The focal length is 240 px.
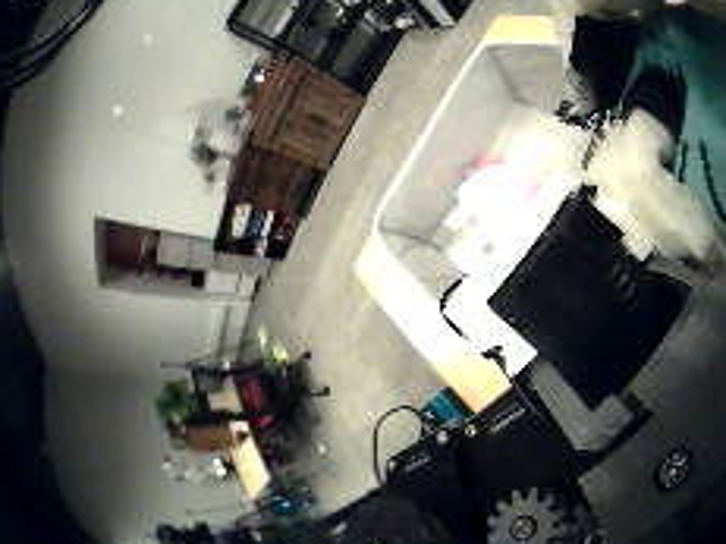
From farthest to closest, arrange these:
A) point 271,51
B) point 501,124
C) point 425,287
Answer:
1. point 271,51
2. point 501,124
3. point 425,287

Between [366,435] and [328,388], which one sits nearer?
[366,435]

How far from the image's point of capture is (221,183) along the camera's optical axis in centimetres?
205.2

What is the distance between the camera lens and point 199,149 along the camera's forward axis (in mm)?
1745

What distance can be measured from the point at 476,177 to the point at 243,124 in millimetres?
2306

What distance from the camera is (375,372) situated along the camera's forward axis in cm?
158.6

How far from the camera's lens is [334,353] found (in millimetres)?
1942

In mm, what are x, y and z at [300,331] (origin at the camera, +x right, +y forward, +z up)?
(-635, 2395, -613)

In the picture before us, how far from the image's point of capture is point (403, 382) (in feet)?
4.602

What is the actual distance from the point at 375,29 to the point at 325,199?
1966 millimetres

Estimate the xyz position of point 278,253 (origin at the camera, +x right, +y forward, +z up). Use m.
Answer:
(-1.014, 2.774, 0.203)

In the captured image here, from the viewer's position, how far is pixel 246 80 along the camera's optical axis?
57.91 inches

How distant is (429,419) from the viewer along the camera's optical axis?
0.529 meters

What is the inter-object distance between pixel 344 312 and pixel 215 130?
1971mm

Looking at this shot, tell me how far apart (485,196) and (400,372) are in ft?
4.412

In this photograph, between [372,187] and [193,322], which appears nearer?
[372,187]

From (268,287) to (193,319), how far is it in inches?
51.32

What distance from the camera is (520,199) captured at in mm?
262

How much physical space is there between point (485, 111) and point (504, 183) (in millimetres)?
137

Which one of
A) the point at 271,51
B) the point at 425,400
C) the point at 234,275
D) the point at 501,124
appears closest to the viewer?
the point at 501,124

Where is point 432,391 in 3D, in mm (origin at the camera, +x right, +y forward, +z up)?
(369, 1247, -680)

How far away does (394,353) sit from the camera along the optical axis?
1473mm

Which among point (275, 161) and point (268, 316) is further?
point (268, 316)
